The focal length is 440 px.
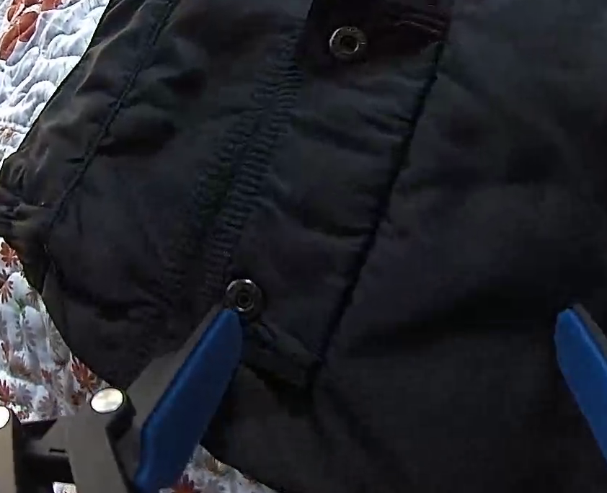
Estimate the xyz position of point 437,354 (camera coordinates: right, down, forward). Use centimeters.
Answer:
(3.4, 2.9, 11.0)

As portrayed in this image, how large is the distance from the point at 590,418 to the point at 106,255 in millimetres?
131

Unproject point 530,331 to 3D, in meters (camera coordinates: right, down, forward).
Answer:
(0.060, 0.024, 0.107)

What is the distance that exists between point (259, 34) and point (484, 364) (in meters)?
0.121

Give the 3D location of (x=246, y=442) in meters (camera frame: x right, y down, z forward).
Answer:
(-0.019, 0.057, 0.120)

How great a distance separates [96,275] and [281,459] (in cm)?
7.3

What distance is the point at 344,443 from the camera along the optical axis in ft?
0.369

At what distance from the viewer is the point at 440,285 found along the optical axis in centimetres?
11.1

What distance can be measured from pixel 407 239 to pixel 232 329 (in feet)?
0.167

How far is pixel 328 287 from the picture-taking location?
0.118 metres

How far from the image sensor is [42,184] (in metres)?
0.121

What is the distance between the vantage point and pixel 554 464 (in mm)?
100

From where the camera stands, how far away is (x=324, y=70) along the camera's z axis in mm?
126

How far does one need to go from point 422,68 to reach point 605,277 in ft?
0.273

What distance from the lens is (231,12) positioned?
135mm

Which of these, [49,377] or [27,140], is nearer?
[27,140]

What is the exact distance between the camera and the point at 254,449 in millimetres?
119

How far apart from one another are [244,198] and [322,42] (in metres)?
0.054

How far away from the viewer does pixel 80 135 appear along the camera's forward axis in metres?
0.126

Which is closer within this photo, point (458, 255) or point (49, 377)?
point (458, 255)

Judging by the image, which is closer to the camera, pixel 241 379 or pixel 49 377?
pixel 241 379
